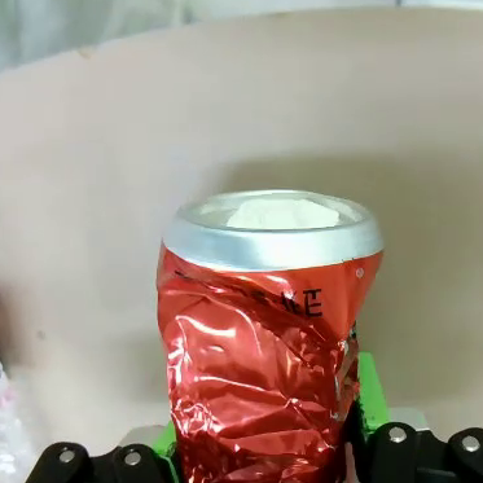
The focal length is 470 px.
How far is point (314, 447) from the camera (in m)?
0.109
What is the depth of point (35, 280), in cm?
15.4
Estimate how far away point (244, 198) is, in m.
0.117
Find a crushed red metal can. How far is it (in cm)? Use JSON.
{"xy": [259, 303], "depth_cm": 10.5}
